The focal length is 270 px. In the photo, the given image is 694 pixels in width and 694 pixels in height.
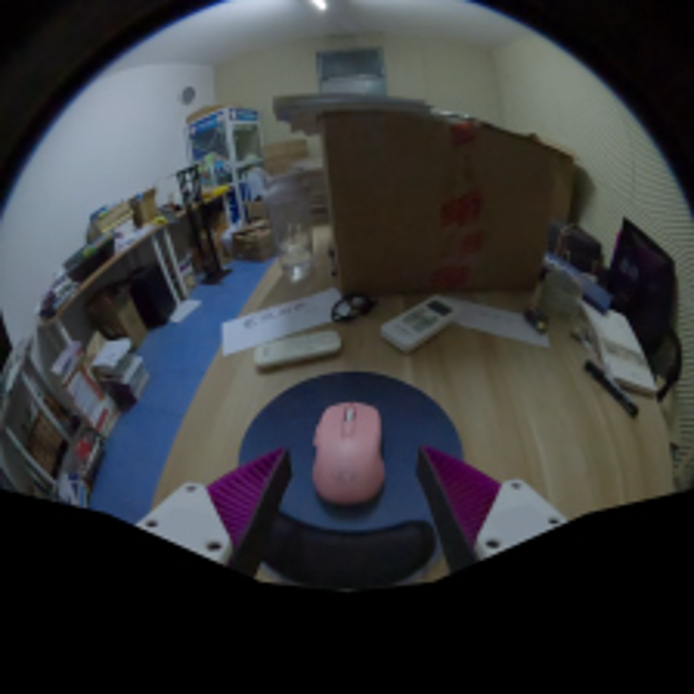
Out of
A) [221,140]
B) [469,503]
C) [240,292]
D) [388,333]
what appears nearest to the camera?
[469,503]

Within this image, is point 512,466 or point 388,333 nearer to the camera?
point 512,466

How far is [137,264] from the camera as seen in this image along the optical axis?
1760 millimetres

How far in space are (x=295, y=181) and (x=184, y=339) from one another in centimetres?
158.8

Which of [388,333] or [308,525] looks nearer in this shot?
[308,525]

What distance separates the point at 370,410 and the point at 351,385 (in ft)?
0.198

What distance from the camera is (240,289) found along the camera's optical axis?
2.050 meters

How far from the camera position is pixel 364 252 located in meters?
0.412

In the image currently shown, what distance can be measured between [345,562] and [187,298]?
7.924ft

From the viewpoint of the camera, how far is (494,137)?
27.0cm

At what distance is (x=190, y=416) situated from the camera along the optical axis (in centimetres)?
30.4

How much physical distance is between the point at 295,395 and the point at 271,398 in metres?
0.034

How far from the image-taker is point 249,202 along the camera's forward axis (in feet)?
8.820

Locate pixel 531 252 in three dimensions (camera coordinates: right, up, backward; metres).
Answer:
(0.350, 0.179, -0.404)

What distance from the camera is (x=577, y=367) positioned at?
303 millimetres

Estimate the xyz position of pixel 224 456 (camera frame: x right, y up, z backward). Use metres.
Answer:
(-0.136, -0.123, -0.261)

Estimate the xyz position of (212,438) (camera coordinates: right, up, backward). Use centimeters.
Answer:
(-16.0, -10.9, -28.0)

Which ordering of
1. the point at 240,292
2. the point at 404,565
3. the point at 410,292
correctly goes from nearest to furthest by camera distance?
the point at 404,565, the point at 410,292, the point at 240,292

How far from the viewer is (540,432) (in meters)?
0.243

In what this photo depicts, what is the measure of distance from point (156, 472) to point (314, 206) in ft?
4.238

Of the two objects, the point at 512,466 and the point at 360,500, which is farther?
the point at 512,466

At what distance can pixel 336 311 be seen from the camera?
0.437m

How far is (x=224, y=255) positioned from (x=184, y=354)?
1481mm
